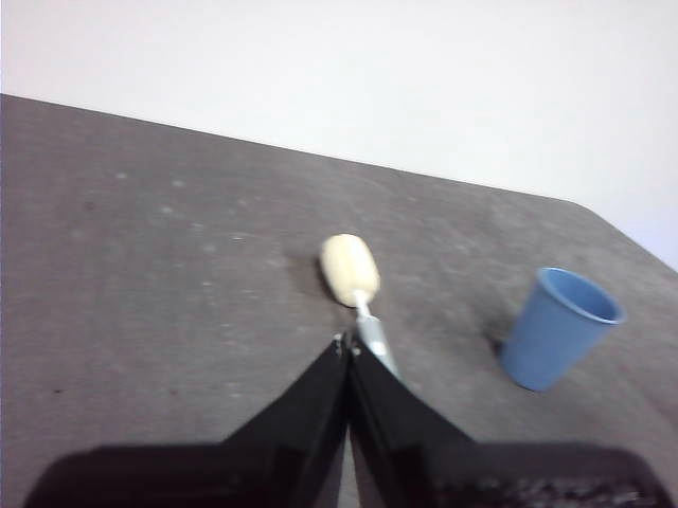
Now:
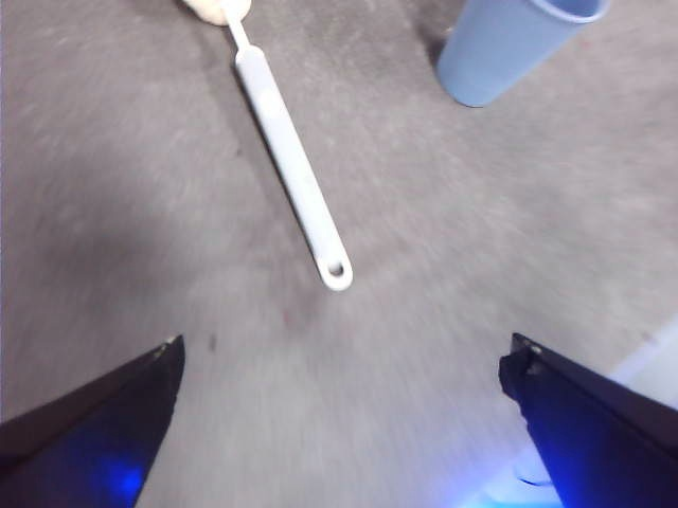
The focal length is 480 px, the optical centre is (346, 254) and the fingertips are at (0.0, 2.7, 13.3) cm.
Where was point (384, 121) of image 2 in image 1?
[459, 382]
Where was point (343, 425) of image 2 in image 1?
out of view
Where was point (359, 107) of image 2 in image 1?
[439, 369]
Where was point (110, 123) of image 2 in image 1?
[272, 342]
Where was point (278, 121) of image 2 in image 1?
[384, 357]
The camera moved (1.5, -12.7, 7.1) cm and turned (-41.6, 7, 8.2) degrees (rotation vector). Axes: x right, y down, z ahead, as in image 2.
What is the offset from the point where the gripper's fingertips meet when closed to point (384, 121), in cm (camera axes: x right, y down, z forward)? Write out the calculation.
In image 1: (459, 382)
Lens distortion: small
Without the rotation = (459, 382) rotated by (41.6, -7, -8.2) degrees = (394, 0)
Shift in y = 0 - 121 = -121 px
Pixels from centre = 0 - 254 = -254 px
Depth = (focal length * move down - pixels from centre * move ahead) / shift = (480 * (-12.7) - (-254) * 7.1) / (-121) = (-6096 - (-1803.4)) / (-121) = -4292.6 / (-121) = 35.5 cm
Right of the camera = (x - centre x) * depth / focal length = (384 - 346) * 35.5 / 480 = 2.8 cm
Down from the camera = (y - centre y) * depth / focal length = (121 - 254) * 35.5 / 480 = -9.8 cm
Offset = (right, down, depth) - fingertips = (2.8, -9.8, 35.5) - (0.0, 2.7, 13.3) = (2.8, -12.5, 22.2) cm
Between the fingers? no
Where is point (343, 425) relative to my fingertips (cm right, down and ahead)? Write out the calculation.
In image 1: out of view, so can't triangulate
Estimated depth ~ 26.7 cm
Right of the camera = (x - centre x) * depth / focal length = (343 - 346) * 26.7 / 480 = -0.2 cm
Down from the camera = (y - centre y) * depth / focal length = (425 - 254) * 26.7 / 480 = 9.5 cm
Offset = (right, down, depth) - fingertips = (-0.2, 9.5, 26.7) - (0.0, 2.7, 13.3) = (-0.2, 6.8, 13.4) cm
Between the fingers? no
